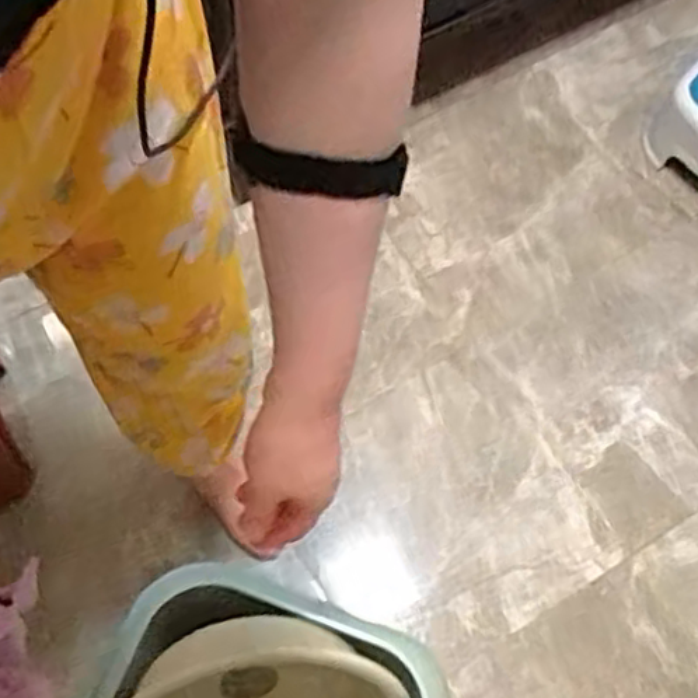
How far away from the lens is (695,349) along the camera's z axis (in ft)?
4.754

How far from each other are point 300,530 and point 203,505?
28.98 inches

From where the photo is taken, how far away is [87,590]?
4.103 feet

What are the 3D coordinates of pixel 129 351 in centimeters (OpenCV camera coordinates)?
(-20.2, 0.5, 85.0)

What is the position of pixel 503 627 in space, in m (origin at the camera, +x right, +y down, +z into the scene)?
(0.215, 0.387, 1.221)

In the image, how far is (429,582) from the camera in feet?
4.125

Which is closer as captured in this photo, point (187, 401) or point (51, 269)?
point (51, 269)

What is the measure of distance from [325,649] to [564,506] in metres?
0.479

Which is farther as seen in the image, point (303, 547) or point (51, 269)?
point (303, 547)

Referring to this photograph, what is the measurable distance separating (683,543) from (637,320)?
1.216 feet

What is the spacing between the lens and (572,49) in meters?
1.798

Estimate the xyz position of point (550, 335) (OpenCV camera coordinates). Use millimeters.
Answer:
(317, -17, 1438)

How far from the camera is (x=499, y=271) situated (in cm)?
150.4

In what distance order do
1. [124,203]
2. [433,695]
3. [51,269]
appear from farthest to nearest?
[433,695] → [51,269] → [124,203]

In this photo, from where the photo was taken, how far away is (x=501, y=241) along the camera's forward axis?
1544mm

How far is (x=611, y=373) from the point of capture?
1.410 metres

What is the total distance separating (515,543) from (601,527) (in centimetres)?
13.1

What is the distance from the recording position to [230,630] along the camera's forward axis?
3.317 feet

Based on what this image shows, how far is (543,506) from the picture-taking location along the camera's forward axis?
4.241ft

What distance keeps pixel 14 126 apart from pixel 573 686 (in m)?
1.011

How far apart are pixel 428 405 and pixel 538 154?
0.545 m

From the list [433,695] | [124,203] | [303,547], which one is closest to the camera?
[124,203]

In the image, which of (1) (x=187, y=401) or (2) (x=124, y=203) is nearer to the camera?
(2) (x=124, y=203)
